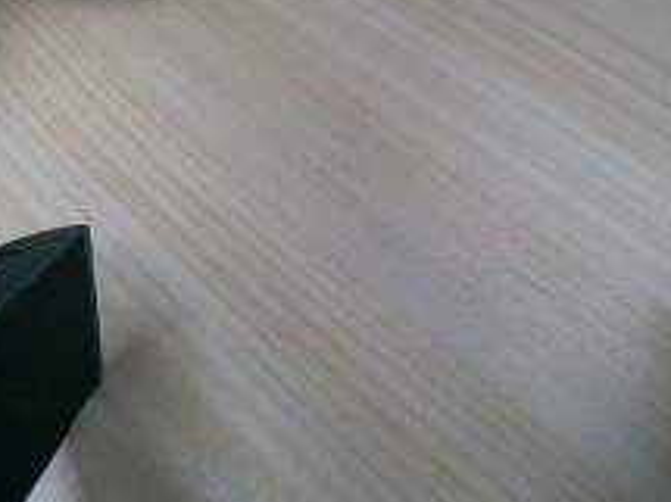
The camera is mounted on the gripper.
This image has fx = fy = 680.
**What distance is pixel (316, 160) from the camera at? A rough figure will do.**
Roughly 12 cm from the viewpoint.

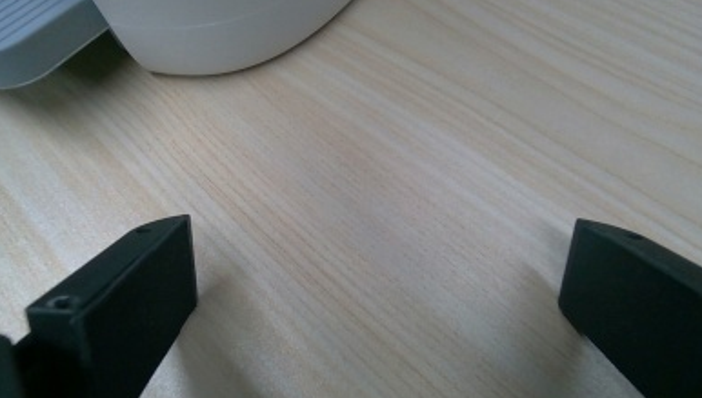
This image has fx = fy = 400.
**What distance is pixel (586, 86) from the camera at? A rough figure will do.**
Roughly 13 cm from the viewpoint.

